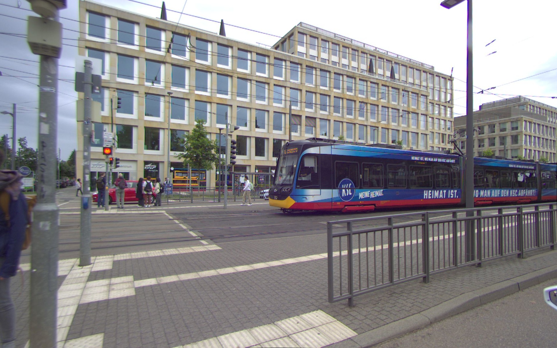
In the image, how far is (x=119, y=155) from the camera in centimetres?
3085

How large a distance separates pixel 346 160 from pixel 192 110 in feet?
85.6

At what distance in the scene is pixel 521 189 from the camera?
74.3 ft

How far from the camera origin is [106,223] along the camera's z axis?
9.69 m

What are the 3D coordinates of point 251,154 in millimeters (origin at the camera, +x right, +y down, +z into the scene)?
(-3973, -2788, 38397)

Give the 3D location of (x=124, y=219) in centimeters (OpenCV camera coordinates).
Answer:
(-572, 154, 1048)

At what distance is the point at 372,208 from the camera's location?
48.4 ft

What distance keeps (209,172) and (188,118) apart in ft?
22.5

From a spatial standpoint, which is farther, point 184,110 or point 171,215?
point 184,110

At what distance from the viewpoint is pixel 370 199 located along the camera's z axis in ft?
47.3

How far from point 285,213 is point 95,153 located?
25872mm

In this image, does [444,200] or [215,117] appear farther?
[215,117]

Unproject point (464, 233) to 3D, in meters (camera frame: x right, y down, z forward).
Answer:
(3.10, 0.93, 4.81)

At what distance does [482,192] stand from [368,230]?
15742 mm

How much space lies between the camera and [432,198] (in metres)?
17.0

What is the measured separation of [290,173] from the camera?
13.7 meters

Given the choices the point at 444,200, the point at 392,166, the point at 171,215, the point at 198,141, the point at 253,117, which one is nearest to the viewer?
the point at 171,215

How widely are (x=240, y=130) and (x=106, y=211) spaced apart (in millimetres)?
25745

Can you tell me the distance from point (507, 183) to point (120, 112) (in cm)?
3679

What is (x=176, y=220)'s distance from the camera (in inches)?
419

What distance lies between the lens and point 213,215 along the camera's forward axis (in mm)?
12327

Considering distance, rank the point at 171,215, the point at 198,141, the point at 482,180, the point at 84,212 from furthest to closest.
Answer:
1. the point at 198,141
2. the point at 482,180
3. the point at 84,212
4. the point at 171,215

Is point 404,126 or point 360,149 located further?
point 404,126
